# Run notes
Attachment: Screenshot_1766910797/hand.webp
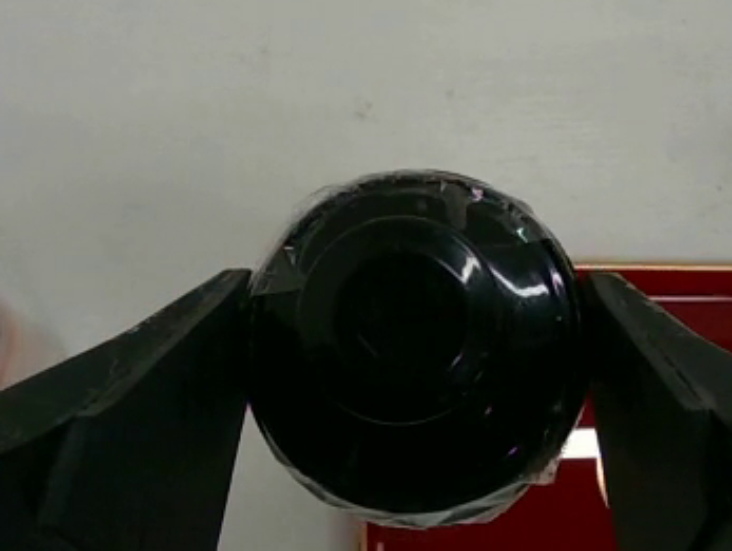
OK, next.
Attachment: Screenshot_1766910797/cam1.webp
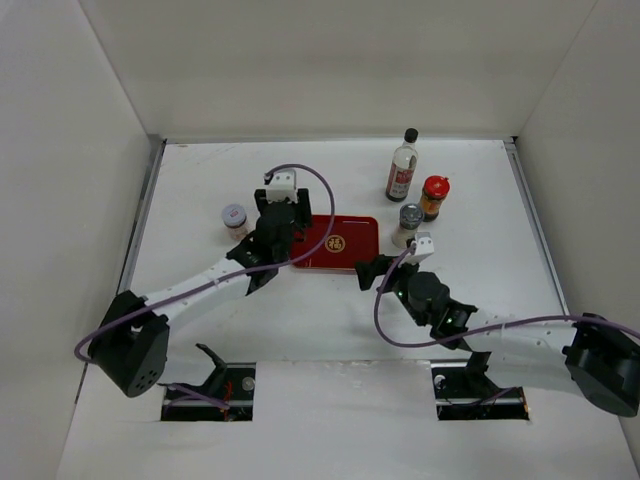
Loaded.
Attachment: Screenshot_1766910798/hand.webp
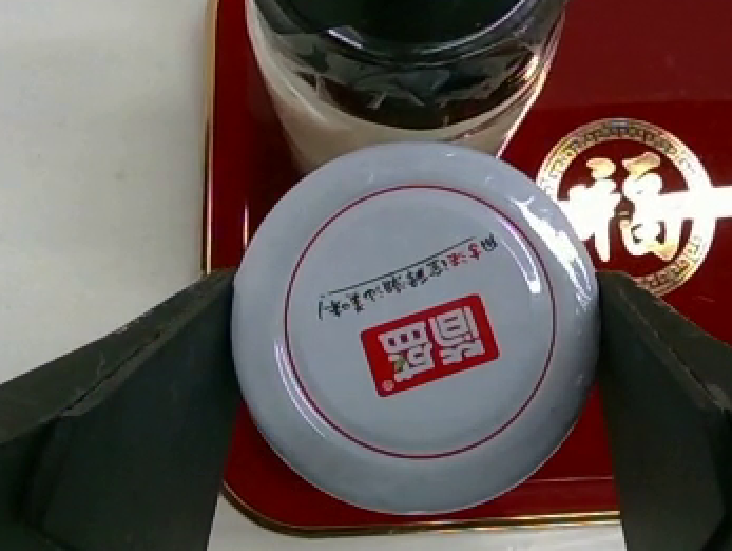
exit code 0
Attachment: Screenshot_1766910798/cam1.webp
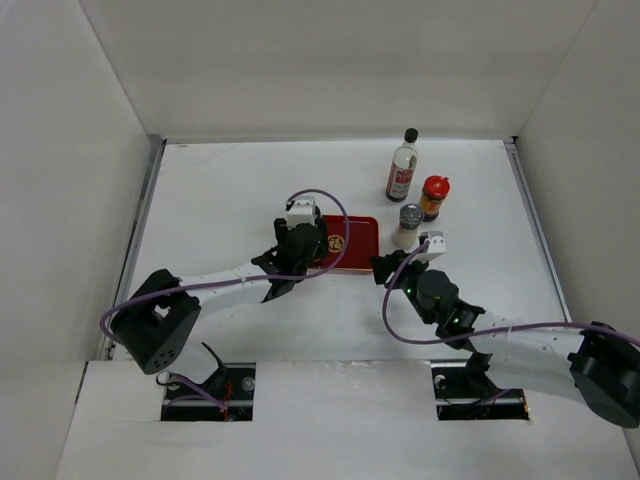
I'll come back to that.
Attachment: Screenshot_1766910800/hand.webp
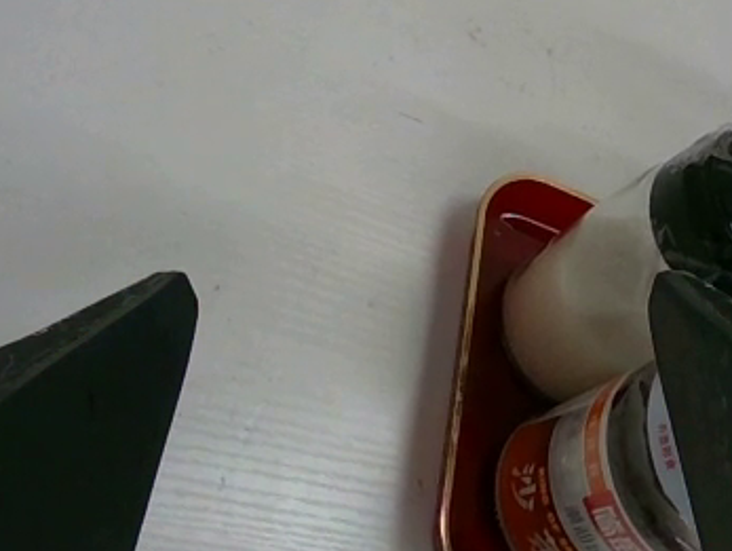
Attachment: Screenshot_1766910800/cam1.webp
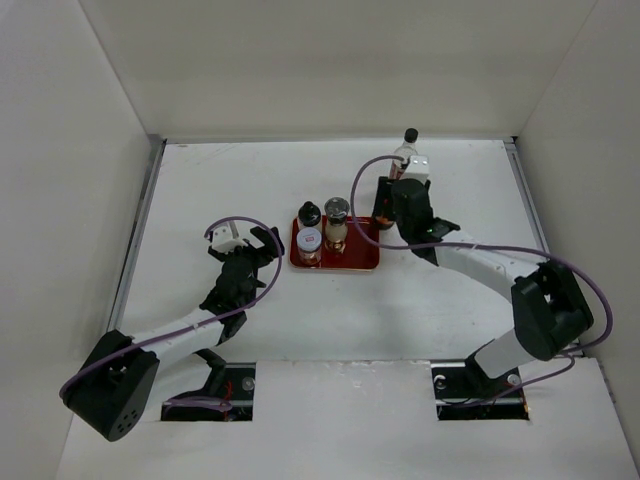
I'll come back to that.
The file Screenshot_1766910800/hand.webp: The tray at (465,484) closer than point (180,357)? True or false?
False.
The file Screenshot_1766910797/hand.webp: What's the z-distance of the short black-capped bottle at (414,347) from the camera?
The picture puts the short black-capped bottle at (414,347) at a depth of 5.0 in.
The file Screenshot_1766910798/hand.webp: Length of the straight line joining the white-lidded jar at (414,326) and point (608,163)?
From the white-lidded jar at (414,326) to point (608,163) it is 5.5 in.
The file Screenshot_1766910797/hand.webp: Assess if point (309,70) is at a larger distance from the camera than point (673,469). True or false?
True.
